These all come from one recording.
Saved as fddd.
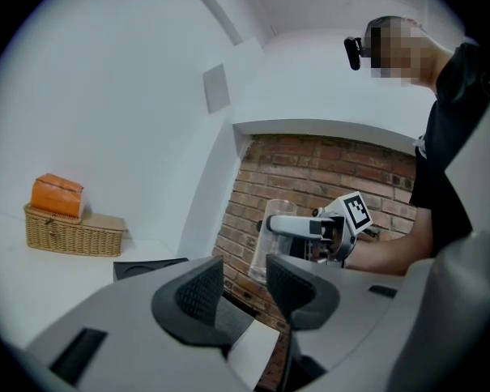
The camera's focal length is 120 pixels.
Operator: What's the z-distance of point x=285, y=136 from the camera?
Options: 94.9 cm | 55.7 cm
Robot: 55.7 cm
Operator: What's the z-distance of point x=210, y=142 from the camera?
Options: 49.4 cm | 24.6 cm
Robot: 49.4 cm
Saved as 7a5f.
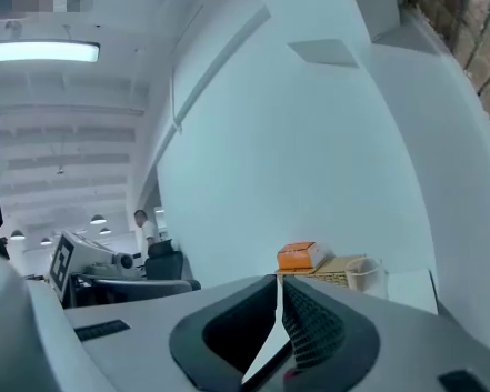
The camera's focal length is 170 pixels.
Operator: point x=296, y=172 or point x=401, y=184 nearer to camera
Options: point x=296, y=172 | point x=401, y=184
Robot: point x=401, y=184
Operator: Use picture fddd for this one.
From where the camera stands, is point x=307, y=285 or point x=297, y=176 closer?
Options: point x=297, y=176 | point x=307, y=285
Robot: point x=307, y=285
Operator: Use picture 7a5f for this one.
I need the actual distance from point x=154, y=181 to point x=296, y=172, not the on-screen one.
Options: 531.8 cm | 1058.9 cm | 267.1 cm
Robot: 267.1 cm
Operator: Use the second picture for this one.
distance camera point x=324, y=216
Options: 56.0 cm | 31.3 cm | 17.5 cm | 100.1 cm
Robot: 56.0 cm
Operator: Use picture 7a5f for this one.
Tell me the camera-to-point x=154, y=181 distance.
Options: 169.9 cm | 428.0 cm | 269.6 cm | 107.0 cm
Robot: 269.6 cm
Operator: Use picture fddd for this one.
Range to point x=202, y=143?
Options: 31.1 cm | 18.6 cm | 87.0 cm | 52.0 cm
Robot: 52.0 cm
